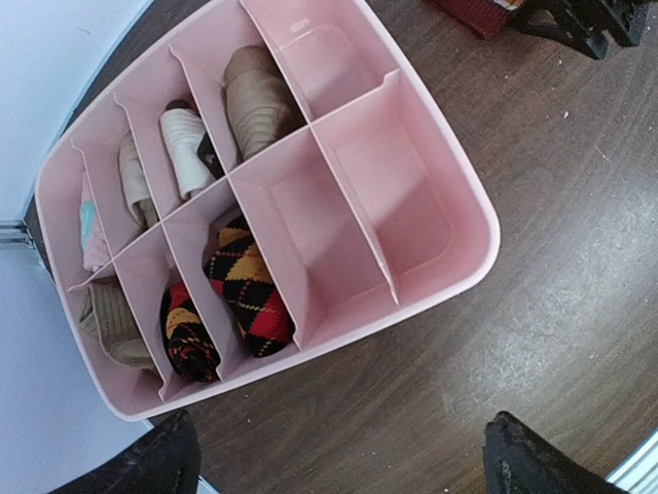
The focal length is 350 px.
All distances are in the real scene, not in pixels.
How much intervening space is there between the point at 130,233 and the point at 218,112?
117mm

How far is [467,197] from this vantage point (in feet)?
0.574

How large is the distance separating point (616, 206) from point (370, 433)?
0.902 ft

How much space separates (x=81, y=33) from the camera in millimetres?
267

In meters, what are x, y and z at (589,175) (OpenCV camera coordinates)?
(0.196, -0.064, 0.216)

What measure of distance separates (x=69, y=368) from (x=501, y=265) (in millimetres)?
481

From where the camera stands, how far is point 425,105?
16.0cm

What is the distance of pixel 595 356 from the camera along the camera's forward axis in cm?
22.2

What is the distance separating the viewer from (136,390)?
0.234m

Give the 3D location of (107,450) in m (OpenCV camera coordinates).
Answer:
(-0.264, 0.220, 0.294)

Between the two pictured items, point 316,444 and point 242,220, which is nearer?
point 242,220

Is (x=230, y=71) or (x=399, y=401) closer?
(x=230, y=71)

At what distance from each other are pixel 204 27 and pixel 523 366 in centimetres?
34.5

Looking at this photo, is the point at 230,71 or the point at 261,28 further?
the point at 230,71

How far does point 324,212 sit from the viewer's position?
0.835ft

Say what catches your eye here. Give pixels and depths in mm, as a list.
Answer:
- pink compartment tray (411, 206): 242 mm

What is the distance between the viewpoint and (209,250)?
240 mm

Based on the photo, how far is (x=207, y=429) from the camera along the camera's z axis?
298mm
